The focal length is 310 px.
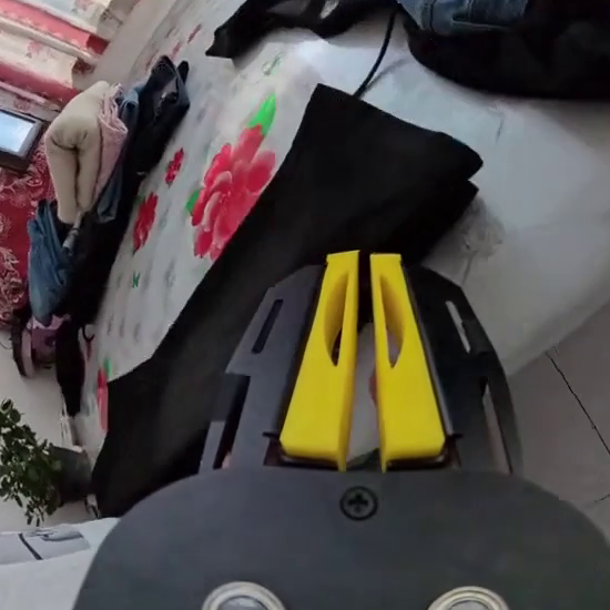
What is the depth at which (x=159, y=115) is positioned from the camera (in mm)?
546

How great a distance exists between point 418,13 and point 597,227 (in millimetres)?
205

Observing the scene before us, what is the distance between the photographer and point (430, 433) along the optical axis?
2.42 inches

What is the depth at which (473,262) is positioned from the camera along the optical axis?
0.175m

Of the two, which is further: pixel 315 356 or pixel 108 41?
pixel 108 41

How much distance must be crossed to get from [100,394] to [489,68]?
1.026m

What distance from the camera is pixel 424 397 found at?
0.068 meters

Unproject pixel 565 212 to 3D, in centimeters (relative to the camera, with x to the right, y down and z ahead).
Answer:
(15.2, -5.1, 13.5)

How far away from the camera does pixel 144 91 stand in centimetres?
60.4

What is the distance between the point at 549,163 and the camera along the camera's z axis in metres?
0.140

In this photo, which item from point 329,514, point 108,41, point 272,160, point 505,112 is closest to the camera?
point 329,514

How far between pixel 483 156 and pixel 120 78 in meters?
1.894

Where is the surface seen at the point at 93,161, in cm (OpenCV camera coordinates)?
(-48.3, -29.5, 56.5)

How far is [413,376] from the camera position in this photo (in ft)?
0.239

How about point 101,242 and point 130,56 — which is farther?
point 130,56

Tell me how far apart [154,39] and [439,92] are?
5.716 ft

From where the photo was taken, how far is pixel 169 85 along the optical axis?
572mm
